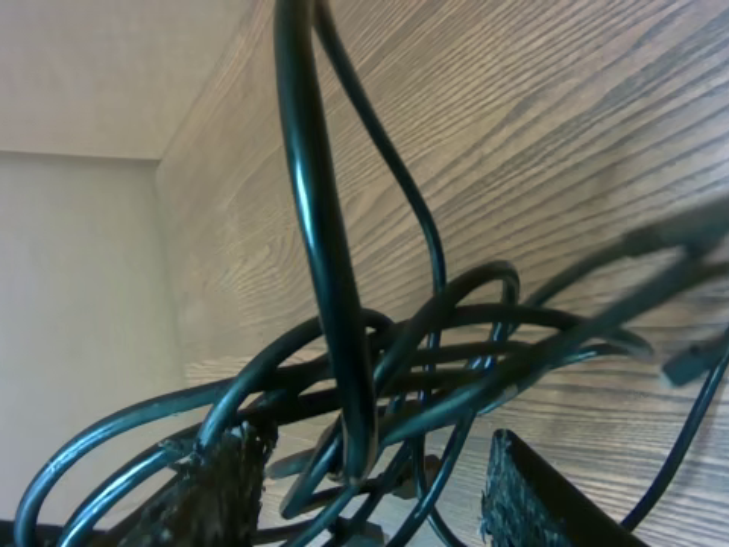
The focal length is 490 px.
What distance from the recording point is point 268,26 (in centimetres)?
50.7

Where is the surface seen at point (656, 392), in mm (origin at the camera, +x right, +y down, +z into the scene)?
(136, 55, 224)

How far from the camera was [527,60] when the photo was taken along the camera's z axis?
26.0 centimetres

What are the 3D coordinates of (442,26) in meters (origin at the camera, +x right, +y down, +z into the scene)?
(0.050, -0.156, 0.308)

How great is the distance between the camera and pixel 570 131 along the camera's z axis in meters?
0.245

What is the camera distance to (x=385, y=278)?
38.7 centimetres

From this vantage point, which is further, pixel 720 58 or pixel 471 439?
pixel 471 439

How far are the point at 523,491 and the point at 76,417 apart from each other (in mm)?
937

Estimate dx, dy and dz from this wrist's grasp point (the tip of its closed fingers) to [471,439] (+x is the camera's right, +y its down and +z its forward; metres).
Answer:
(0.069, 0.077, 0.234)

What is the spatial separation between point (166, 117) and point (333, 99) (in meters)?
0.457

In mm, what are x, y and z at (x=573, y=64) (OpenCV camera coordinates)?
(104, -104, 240)

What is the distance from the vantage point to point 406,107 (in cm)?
34.5

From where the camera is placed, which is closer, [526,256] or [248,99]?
[526,256]

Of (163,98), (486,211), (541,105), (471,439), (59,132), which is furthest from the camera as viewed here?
(59,132)

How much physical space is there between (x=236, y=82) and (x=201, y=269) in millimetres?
314

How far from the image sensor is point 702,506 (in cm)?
21.3

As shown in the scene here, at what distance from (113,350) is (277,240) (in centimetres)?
51.5

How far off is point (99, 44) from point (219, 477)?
648mm

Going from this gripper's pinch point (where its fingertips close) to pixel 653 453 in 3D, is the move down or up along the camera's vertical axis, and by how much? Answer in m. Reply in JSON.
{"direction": "down", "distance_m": 0.051}

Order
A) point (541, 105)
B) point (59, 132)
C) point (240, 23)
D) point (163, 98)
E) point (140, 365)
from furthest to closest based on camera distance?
point (140, 365) → point (59, 132) → point (163, 98) → point (240, 23) → point (541, 105)

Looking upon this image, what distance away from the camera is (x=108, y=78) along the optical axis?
2.108ft

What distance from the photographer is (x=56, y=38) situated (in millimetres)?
554

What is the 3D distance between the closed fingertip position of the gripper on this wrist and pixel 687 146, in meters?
0.192

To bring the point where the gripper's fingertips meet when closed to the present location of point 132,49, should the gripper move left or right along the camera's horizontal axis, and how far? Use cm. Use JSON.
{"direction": "left", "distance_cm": 27.9}

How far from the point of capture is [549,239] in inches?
10.32

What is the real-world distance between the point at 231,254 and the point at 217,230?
0.059m

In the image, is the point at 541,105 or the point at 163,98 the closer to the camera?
the point at 541,105
